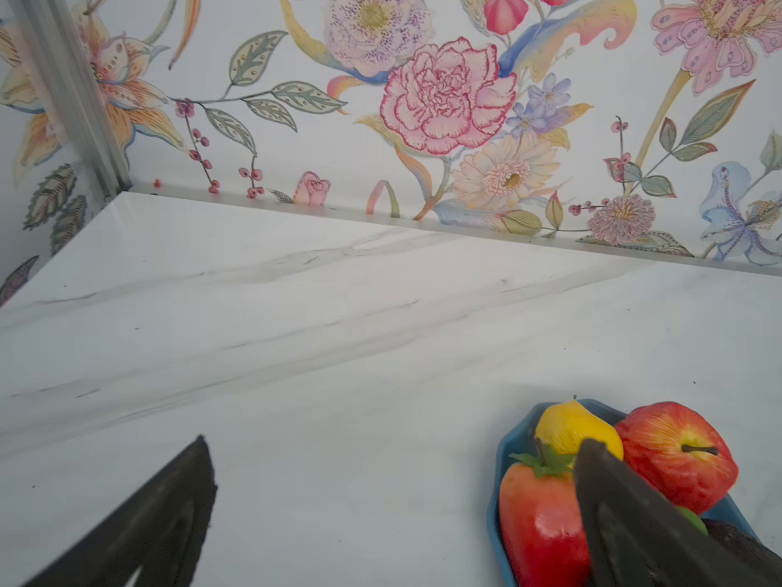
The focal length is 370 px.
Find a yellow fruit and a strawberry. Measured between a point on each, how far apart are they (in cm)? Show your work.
Yellow fruit: pixel (568, 422), depth: about 26.3 cm
Strawberry: pixel (546, 544), depth: about 21.5 cm
Difference in the image plane: about 5.8 cm
Depth difference = 26.3 - 21.5 = 4.8 cm
Straight-line distance = sqrt(difference in the image plane^2 + depth difference^2) = sqrt(5.8^2 + 4.8^2) = 7.5 cm
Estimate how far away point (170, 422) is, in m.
0.288
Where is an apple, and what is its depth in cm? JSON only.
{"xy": [678, 452], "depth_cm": 24.4}
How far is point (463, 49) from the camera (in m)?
0.413
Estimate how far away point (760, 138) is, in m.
0.457
